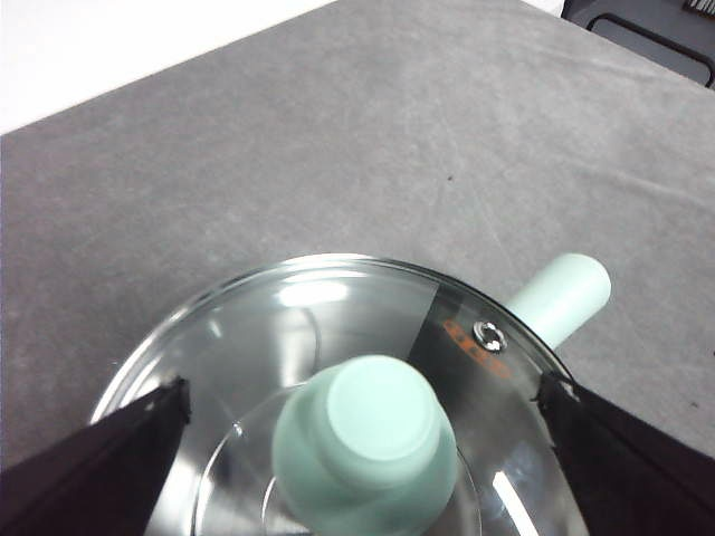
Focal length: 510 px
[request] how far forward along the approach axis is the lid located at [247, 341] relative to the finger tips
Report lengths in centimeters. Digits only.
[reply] 4.6
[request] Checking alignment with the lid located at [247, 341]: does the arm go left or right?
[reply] left
